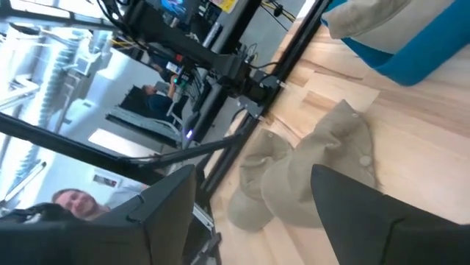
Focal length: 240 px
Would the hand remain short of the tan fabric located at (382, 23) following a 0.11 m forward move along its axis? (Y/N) Y
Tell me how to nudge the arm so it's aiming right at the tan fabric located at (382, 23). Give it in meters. 0.195 to the right; 0.085 up
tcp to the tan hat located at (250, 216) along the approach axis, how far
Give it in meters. 0.295
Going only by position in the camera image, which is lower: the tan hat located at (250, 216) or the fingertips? the tan hat located at (250, 216)
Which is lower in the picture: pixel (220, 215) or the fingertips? pixel (220, 215)
